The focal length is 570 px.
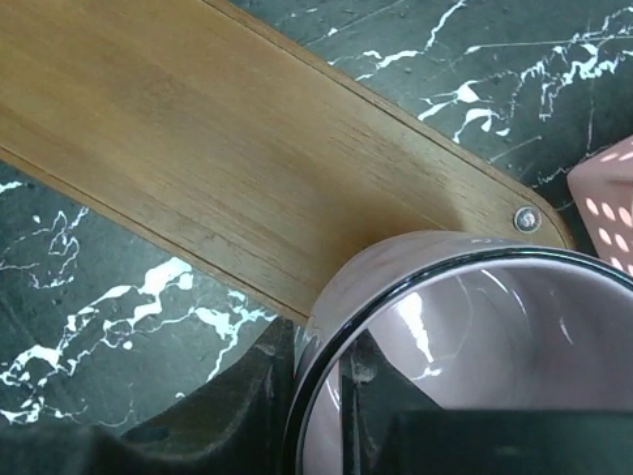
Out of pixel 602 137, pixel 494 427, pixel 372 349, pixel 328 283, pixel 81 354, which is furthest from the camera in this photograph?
pixel 81 354

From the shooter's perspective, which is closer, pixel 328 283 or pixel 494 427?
pixel 494 427

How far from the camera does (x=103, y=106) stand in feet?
0.77

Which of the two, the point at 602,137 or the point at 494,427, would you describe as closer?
the point at 494,427

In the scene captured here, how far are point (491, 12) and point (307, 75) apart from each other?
0.09 meters

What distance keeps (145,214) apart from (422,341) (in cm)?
12.6

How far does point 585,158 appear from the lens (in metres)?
0.26

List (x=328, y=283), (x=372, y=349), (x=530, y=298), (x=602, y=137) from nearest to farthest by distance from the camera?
(x=372, y=349) < (x=530, y=298) < (x=328, y=283) < (x=602, y=137)

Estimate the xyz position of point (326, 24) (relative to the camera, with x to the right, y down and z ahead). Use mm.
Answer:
(5, -94, 253)

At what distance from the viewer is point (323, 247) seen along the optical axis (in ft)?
0.80

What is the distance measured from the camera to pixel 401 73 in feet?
0.84

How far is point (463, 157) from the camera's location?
0.775 feet

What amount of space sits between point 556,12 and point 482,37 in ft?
0.12

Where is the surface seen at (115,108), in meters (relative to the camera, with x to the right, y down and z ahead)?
(-0.081, -0.052, 0.235)

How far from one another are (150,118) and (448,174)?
4.90 inches

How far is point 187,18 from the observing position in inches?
9.02

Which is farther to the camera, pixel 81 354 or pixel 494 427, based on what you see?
pixel 81 354

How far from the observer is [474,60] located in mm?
254

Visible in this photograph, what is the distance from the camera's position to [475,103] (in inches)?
10.11

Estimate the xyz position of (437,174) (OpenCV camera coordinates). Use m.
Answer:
(0.051, -0.026, 0.237)

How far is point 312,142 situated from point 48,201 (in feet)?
0.42

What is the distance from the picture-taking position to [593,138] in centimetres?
25.9

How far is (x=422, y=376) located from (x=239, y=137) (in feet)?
0.39
